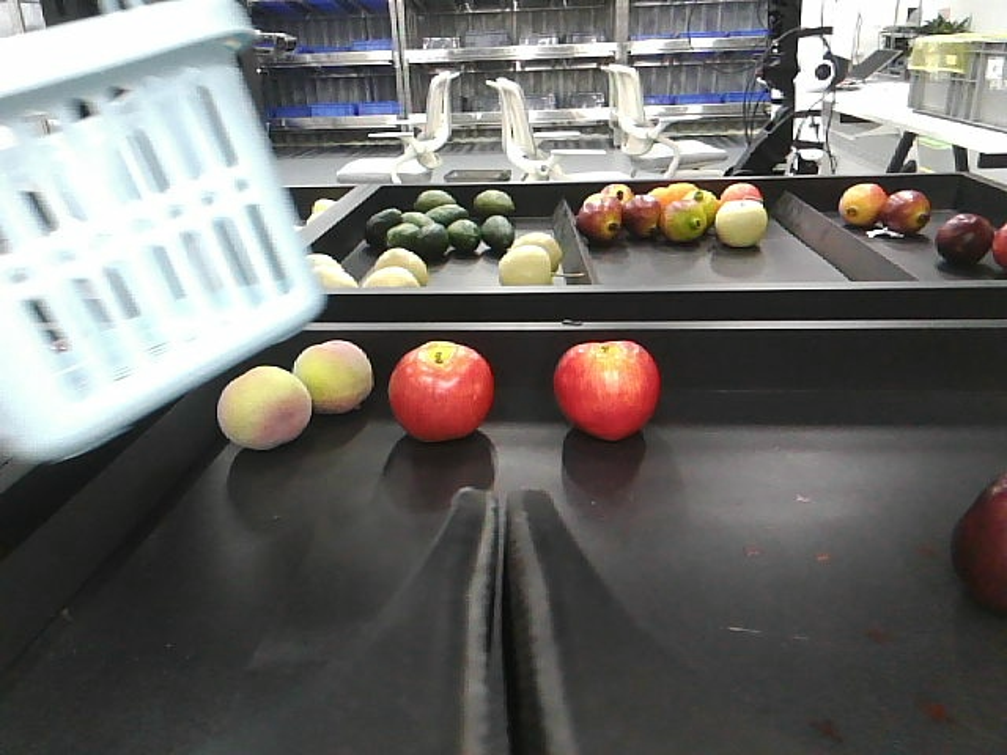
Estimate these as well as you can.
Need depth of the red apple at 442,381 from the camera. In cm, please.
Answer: 69.9 cm.
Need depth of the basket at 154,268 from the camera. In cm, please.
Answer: 40.4 cm.
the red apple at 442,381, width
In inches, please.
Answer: 3.8 in.
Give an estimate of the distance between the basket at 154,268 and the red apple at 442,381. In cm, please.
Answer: 32.8 cm.
